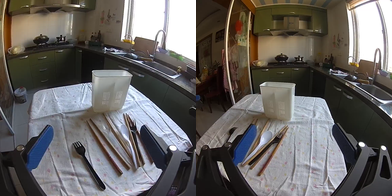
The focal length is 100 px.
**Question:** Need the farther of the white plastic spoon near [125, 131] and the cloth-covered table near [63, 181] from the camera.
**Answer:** The white plastic spoon.

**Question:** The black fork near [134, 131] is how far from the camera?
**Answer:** 34.2 cm.

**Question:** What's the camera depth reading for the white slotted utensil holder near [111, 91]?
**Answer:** 37.9 cm.

